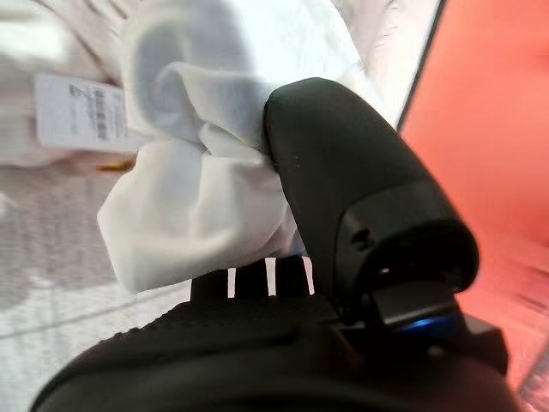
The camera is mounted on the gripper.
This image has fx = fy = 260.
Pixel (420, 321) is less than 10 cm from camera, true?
yep

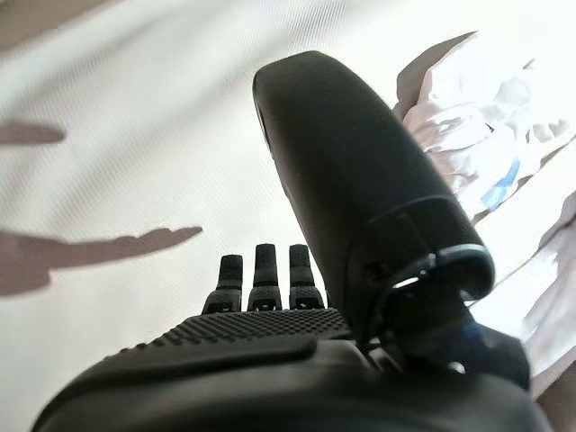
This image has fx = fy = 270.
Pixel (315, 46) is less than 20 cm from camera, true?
nope

